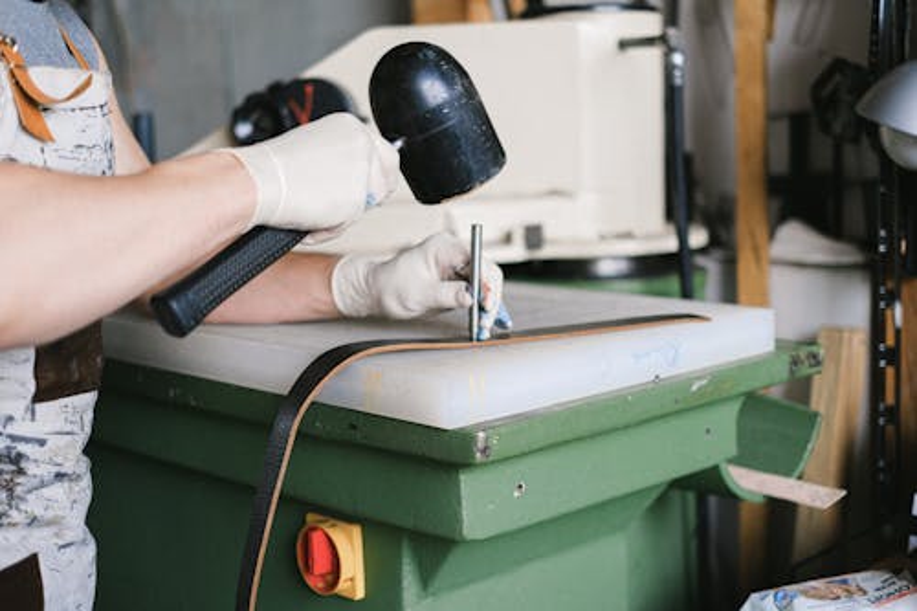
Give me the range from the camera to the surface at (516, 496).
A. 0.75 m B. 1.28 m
B
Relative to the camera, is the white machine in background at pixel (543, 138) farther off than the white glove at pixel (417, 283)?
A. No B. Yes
B
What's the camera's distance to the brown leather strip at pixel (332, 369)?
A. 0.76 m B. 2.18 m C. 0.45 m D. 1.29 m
D
